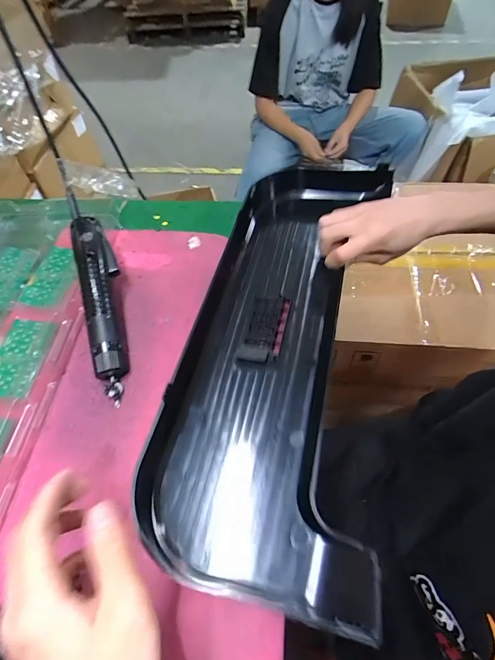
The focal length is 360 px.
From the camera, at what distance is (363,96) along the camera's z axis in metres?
1.158

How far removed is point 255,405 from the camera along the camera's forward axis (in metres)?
0.345

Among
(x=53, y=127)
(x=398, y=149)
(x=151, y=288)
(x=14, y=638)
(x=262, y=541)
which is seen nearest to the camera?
(x=14, y=638)

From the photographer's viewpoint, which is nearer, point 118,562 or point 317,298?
point 118,562

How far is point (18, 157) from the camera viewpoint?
123.9 centimetres

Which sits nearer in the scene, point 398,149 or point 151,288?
point 151,288

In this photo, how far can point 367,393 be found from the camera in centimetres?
85.0

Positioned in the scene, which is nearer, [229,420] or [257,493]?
[257,493]

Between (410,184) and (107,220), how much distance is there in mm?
778

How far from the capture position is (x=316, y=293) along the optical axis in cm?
42.1

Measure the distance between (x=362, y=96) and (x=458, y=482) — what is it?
1.205 m

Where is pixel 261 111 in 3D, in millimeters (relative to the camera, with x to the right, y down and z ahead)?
(47, -721, 1200)

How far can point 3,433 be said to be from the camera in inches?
13.40

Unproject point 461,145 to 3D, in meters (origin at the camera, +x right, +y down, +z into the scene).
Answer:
(0.586, -0.505, 0.997)

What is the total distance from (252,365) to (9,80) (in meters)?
1.350

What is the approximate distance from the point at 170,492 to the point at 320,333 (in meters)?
0.213

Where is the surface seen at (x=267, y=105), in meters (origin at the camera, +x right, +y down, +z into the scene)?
(0.064, -0.734, 1.189)

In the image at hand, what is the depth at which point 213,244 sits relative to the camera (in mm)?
486

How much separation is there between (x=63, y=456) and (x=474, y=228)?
492 millimetres

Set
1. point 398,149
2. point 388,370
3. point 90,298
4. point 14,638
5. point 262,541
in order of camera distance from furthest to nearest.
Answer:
point 398,149 > point 388,370 > point 90,298 > point 262,541 > point 14,638

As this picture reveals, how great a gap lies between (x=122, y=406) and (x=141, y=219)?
0.977 feet

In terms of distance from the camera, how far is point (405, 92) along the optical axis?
48.25 inches

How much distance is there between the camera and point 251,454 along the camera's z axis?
12.52 inches
